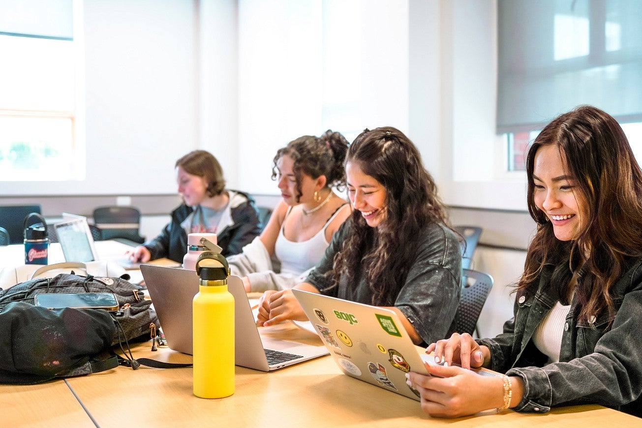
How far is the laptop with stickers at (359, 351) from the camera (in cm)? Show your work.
Endpoints: (292, 289), (419, 400)
True span ~ 30.9 cm
Span in the image = sqrt((419 - 292)**2 + (400 - 289)**2) = 169 px
Focal length ~ 660 px
Distance from the camera = focal length * true span / span in the image = 660 * 30.9 / 169 = 120.7 cm
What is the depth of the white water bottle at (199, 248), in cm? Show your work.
Endpoints: (194, 233), (194, 270)
True span ~ 11.7 cm
Span in the image = 270 - 233 = 37 px
Distance from the camera = focal length * true span / span in the image = 660 * 11.7 / 37 = 208.7 cm
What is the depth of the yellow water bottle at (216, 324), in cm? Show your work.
Endpoints: (214, 251), (213, 399)
True span ~ 26.6 cm
Span in the image = sqrt((214 - 213)**2 + (399 - 251)**2) = 148 px
Distance from the camera = focal length * true span / span in the image = 660 * 26.6 / 148 = 118.6 cm
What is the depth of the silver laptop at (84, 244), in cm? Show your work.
Endpoints: (64, 213), (123, 268)
True span ~ 33.6 cm
Span in the image = sqrt((123 - 64)**2 + (268 - 213)**2) = 81 px
Distance from the camera = focal length * true span / span in the image = 660 * 33.6 / 81 = 273.8 cm
